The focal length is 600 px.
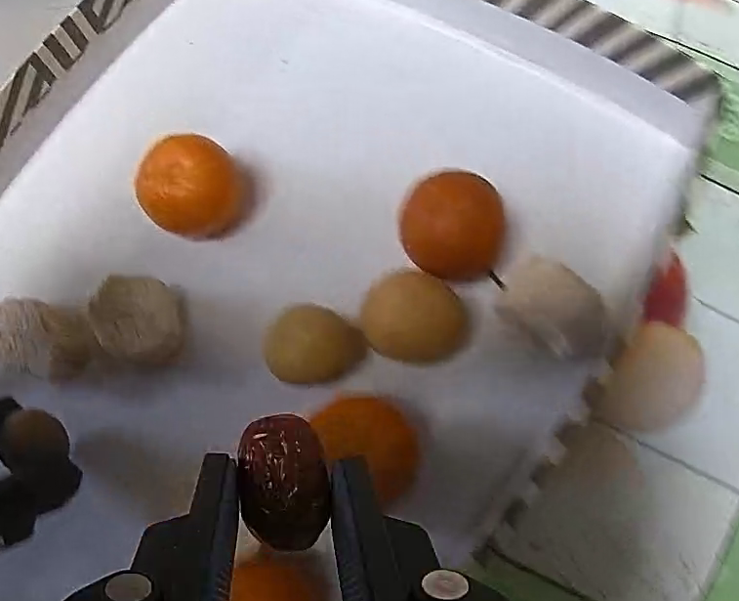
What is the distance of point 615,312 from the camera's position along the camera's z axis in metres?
0.16

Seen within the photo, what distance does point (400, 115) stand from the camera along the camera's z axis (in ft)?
0.66

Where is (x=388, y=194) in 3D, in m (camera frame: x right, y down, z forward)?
(0.006, -0.034, 0.192)

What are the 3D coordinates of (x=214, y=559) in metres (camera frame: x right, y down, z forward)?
(-0.023, 0.041, 0.086)

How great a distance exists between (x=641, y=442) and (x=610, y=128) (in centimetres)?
10.4

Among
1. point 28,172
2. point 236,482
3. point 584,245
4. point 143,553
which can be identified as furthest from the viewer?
point 28,172

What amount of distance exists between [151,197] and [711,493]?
190 mm

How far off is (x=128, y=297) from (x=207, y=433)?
0.05 m

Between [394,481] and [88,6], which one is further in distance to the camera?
[88,6]

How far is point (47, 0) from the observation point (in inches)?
61.12

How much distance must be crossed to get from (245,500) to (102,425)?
0.09 m

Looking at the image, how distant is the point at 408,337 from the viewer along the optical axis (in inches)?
6.17

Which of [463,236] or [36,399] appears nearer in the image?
[463,236]

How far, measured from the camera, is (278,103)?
0.21m

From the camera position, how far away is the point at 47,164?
21.4cm

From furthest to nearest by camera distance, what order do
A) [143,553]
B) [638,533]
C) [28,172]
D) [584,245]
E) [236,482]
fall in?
[28,172] → [584,245] → [638,533] → [236,482] → [143,553]

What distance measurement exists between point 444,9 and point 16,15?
197.7cm

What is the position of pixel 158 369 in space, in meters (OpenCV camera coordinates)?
(-0.066, 0.022, 0.181)

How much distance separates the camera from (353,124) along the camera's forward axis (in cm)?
20.3

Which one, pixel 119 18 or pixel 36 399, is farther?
pixel 119 18

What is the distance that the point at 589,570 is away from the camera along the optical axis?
149mm

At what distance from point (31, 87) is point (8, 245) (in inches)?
2.51

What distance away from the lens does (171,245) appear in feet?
0.64
